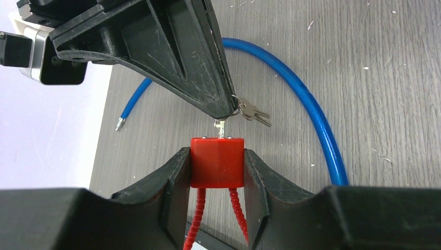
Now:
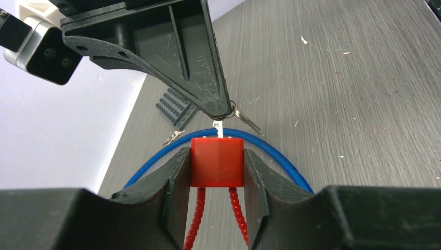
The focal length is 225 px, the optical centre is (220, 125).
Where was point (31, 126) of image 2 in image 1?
hidden
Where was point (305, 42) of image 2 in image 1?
out of view
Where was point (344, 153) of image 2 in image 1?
[369, 63]
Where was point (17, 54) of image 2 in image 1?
moved
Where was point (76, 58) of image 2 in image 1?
moved
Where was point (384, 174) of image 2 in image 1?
[422, 90]
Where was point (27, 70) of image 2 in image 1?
moved
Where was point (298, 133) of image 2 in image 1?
[312, 39]
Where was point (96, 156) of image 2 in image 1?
[93, 79]
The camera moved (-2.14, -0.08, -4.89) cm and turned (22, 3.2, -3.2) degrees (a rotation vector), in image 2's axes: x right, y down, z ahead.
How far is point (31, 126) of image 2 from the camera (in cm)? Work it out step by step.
Match in image 1: hidden, so can't triangulate
Depth ≈ 53.2 cm
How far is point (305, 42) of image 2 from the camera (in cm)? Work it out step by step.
Match in image 1: out of view, so can't triangulate
Depth ≈ 38.0 cm
